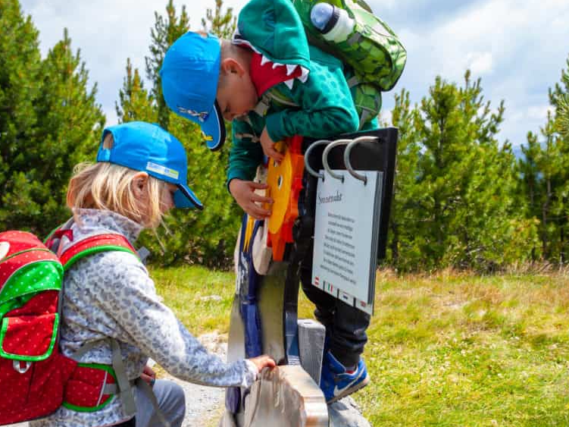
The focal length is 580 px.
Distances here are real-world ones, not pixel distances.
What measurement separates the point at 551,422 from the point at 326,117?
7.06ft

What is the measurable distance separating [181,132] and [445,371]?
6222mm

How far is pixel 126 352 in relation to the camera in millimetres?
1613

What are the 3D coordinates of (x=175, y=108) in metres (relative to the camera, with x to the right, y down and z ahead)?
(-0.34, -0.33, 1.79)

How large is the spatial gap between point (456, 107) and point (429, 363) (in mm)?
6640

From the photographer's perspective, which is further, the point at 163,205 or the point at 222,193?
the point at 222,193

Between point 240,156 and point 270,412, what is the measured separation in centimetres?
94

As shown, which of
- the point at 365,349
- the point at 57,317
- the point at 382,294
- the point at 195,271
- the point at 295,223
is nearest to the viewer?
the point at 57,317

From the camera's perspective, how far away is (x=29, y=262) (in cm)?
144

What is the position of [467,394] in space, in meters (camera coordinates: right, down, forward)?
(1.04, 1.03, 3.23)

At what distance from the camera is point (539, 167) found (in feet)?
36.1

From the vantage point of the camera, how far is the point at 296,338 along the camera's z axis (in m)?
1.84

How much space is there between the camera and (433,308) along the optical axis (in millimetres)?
5251

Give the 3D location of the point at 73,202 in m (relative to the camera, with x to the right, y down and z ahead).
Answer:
(-0.61, -0.03, 1.70)

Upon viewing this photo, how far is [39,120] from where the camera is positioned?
9.09 meters

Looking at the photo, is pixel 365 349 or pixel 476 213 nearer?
pixel 365 349

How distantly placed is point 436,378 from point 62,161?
7.34 m

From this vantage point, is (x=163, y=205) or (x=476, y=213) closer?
(x=163, y=205)

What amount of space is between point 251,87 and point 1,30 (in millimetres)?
8441

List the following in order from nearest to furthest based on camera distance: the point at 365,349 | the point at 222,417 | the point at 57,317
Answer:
the point at 57,317 → the point at 222,417 → the point at 365,349

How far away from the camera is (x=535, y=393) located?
3.25m

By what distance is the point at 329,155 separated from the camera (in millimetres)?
1635

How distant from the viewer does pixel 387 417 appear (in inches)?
118
